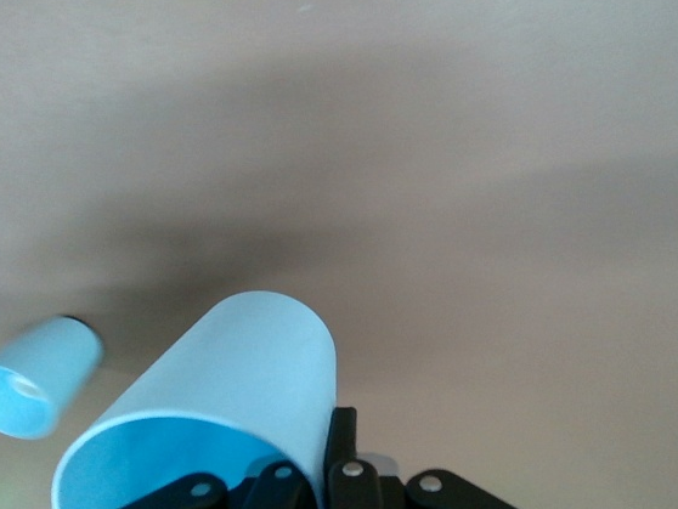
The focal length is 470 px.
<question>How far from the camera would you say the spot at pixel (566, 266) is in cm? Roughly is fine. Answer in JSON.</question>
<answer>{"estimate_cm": 34}</answer>
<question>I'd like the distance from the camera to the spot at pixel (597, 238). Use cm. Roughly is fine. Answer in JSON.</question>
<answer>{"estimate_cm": 33}</answer>
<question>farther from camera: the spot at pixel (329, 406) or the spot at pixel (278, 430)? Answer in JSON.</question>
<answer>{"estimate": "spot at pixel (329, 406)"}</answer>
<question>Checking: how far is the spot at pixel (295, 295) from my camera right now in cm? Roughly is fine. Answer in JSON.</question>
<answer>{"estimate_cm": 40}</answer>
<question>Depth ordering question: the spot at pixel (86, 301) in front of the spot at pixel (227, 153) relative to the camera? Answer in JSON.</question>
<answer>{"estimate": false}</answer>
